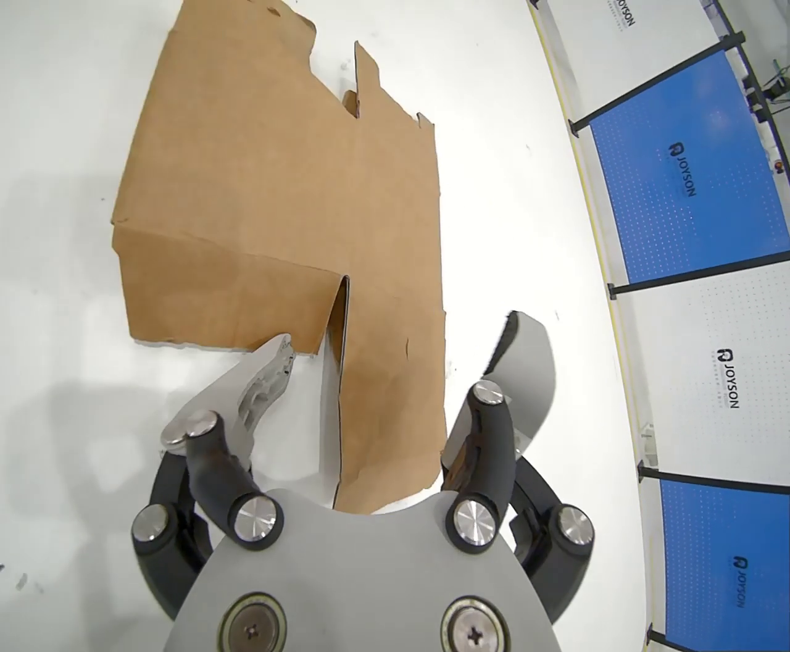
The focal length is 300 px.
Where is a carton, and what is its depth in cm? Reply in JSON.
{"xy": [278, 186], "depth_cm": 13.0}
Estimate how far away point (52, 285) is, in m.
0.09
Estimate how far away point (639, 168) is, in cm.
220.4
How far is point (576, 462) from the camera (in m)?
0.27
